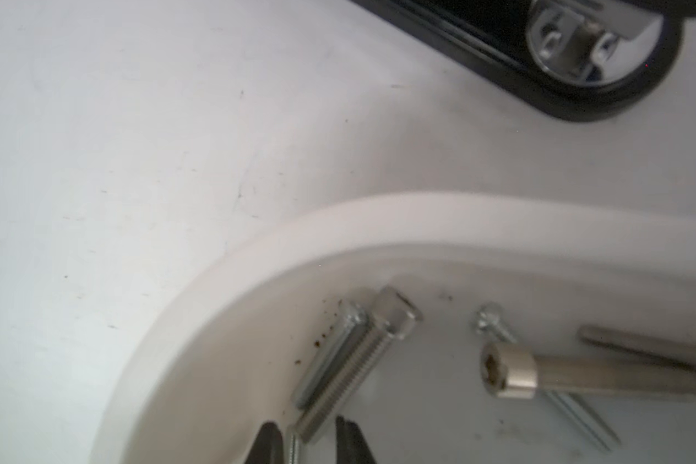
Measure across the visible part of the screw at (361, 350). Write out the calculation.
True size ≈ 4.7 cm
Opposite edges: (295, 426), (407, 299)
Apparent size = √((407 - 295)² + (426 - 299)²) = 169 px
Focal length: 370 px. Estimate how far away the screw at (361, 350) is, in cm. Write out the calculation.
Distance = focal length × true size / apparent size = 370 × 4.7 / 169 = 10.3 cm
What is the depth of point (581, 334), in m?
0.095
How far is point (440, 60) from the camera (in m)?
0.106
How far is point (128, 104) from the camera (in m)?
0.130
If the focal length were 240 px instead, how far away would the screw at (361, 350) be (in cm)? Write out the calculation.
Distance = focal length × true size / apparent size = 240 × 4.7 / 169 = 6.7 cm
